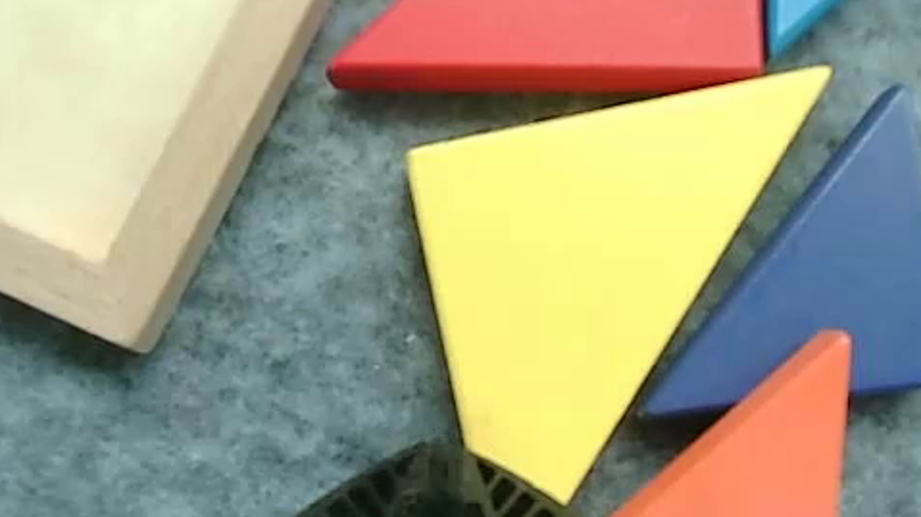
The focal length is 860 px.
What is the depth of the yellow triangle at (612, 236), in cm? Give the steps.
True size ~ 4.3 cm
Opposite edges: (457, 141), (699, 290)
Size in the image = sqrt((699 - 457)**2 + (290 - 141)**2) = 284 px
Depth = focal length * true size / size in the image = 860 * 4.3 / 284 = 13.0 cm
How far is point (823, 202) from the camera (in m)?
0.13
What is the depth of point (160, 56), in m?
0.14
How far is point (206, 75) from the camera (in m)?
0.13
